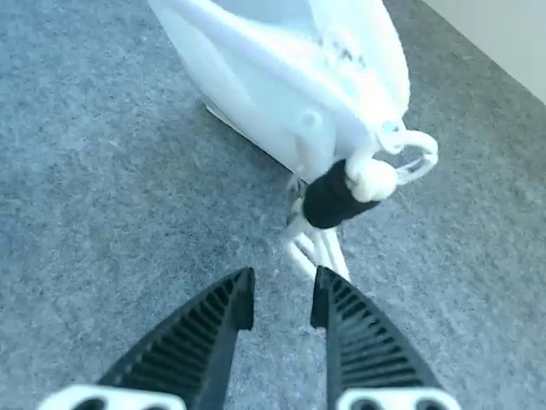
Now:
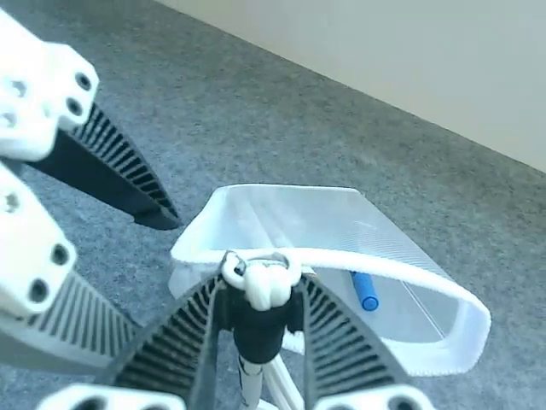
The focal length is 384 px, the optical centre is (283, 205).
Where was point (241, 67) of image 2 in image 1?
[406, 27]
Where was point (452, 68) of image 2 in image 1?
out of view
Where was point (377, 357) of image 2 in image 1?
on the gripper
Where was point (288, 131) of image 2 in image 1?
[443, 127]
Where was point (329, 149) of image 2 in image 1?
[487, 164]
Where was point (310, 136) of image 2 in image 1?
[468, 141]
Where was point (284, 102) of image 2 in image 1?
[446, 88]
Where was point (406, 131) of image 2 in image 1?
out of view
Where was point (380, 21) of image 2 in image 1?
out of view
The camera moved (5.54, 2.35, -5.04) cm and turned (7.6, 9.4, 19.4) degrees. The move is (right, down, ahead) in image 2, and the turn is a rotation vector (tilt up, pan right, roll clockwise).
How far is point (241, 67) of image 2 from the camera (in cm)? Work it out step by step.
Match in image 1: (406, 27)
Lens distortion: small
Without the rotation = (406, 27) rotated by (-7.6, -9.4, -19.4) degrees = (284, 71)
Shift in x = 284 - 241 = 43 px
Pixels from centre = 284 - 283 = 1 px
Depth = (focal length * move right - pixels from centre * move ahead) / shift = (384 * 5.54 - 1 * (-5.04)) / 43 = (2127.36 - (-5.04)) / 43 = 2132.4 / 43 = 49.6 cm
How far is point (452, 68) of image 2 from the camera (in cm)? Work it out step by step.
Match in image 1: out of view, so can't triangulate
Estimated depth ≈ 43.1 cm
